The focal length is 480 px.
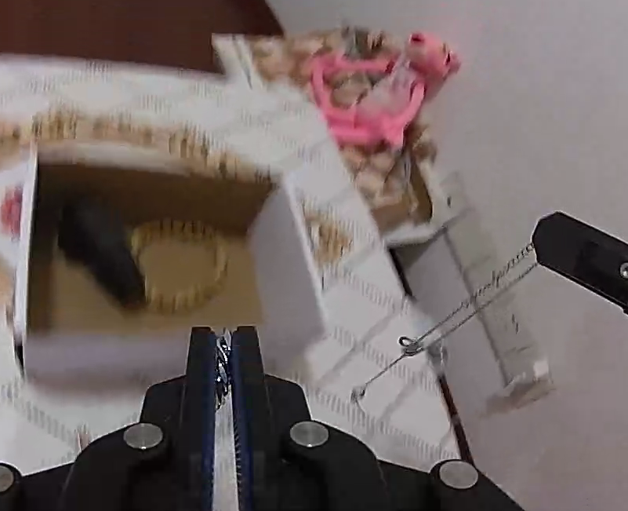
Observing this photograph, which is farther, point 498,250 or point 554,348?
point 498,250

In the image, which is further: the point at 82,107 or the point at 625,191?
the point at 625,191

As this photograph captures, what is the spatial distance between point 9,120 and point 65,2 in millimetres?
1059

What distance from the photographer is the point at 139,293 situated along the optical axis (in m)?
0.29

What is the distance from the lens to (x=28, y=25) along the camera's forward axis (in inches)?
38.25

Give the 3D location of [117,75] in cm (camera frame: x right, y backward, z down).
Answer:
(-18.4, -41.1, -17.3)

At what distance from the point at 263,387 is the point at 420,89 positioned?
0.86 meters

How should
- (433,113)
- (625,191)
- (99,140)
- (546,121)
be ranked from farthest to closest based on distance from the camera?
(433,113) → (546,121) → (625,191) → (99,140)

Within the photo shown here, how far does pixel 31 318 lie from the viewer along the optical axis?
263 mm

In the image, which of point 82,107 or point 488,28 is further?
point 488,28

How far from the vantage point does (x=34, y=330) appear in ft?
0.86

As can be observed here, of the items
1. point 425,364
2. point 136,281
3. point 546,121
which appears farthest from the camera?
point 546,121

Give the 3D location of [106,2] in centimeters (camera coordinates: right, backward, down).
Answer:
(-57.9, -116.2, -73.5)

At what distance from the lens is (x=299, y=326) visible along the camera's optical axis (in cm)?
31.9

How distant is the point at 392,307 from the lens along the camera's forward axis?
1.427 feet

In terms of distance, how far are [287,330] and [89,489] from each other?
0.27 metres

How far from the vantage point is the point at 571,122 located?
68.6 cm

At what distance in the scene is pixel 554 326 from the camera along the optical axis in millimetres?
736

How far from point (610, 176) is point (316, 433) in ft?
2.44

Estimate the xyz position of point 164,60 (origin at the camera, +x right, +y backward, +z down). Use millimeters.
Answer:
(-384, -1153, -517)

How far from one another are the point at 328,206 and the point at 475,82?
54.9 centimetres

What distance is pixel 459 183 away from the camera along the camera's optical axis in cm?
89.3
